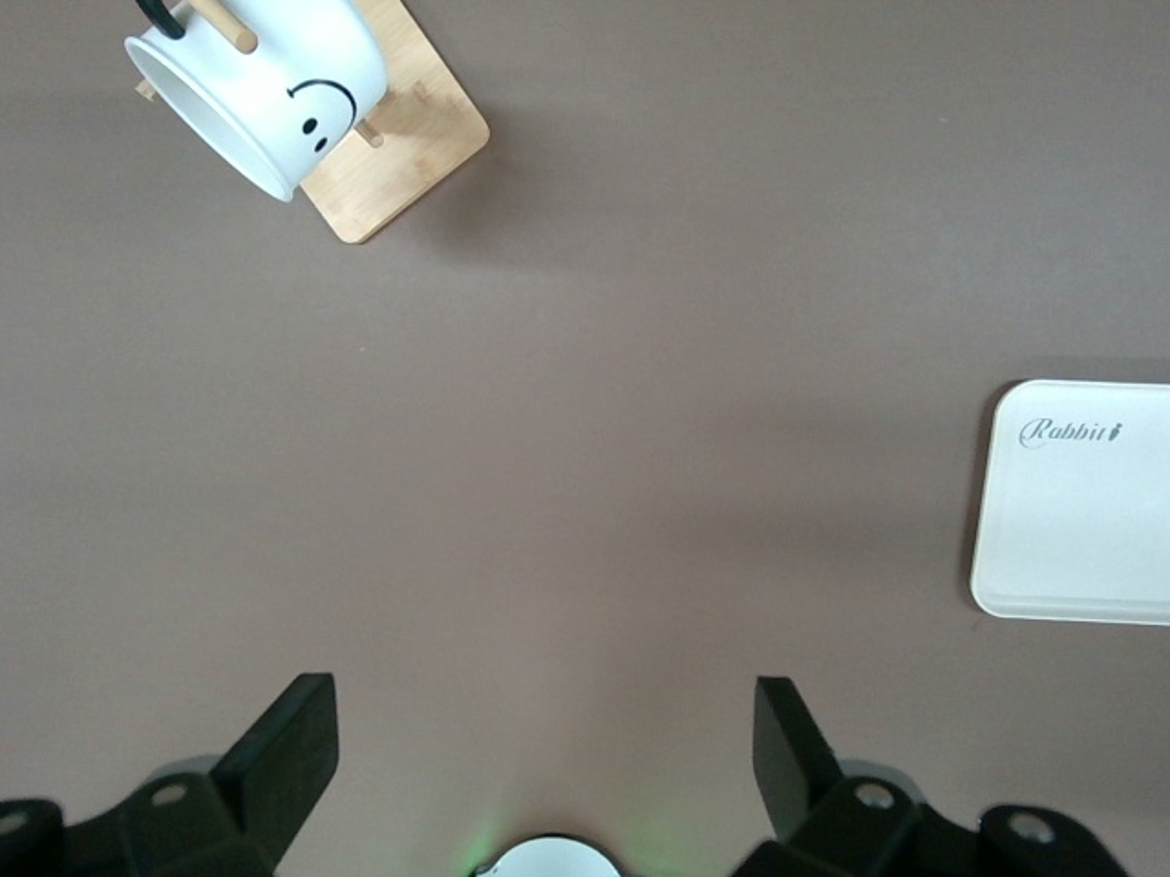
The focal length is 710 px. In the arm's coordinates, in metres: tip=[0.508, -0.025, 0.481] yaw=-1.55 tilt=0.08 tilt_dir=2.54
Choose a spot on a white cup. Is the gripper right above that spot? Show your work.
White cup: at (278, 105)
Going straight down, the gripper lands at: (604, 433)
Offset right in the picture ~ -0.143 m
Offset up in the picture ~ 0.199 m
Picture right, in the arm's axes = (cos(yaw), sin(yaw)) = (cos(-1.55), sin(-1.55)) = (0.021, -1.000)
Picture up, in the arm's axes = (-sin(yaw), cos(yaw)) = (1.000, 0.021)
Move = offset right * picture right + offset up * picture up = -0.143 * (0.021, -1.000) + 0.199 * (1.000, 0.021) = (0.196, 0.147) m
Goal = tip + move = (0.508, -0.025) + (0.196, 0.147) = (0.704, 0.122) m
Distance to move = sqrt(0.196**2 + 0.147**2) = 0.245 m
Lined up (within 0.02 m)? 0.245 >= 0.02, so no
